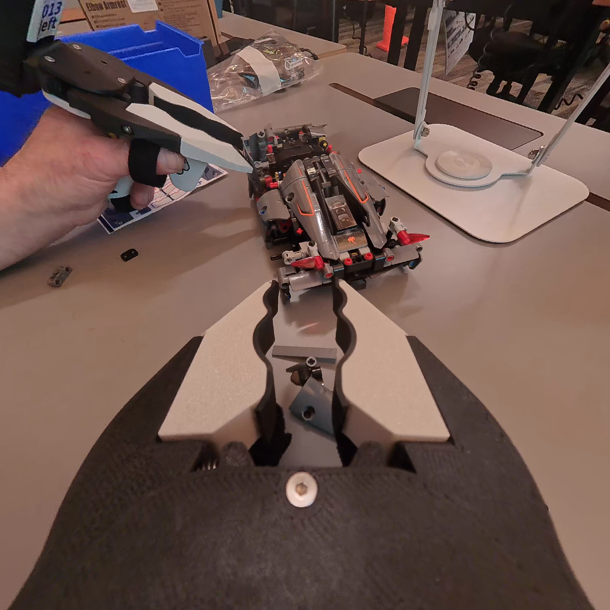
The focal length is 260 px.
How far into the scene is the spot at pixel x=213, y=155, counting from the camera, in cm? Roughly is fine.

It's roughly 23cm from the lens.

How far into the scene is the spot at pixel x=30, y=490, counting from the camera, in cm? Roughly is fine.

It's roughly 16cm from the lens.

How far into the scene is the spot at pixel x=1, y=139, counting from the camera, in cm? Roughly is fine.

It's roughly 31cm from the lens.

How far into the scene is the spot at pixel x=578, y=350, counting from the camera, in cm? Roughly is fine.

It's roughly 19cm from the lens.

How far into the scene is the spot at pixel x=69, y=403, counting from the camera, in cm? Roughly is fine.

It's roughly 18cm from the lens.

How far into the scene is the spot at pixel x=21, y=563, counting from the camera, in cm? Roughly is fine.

It's roughly 14cm from the lens.

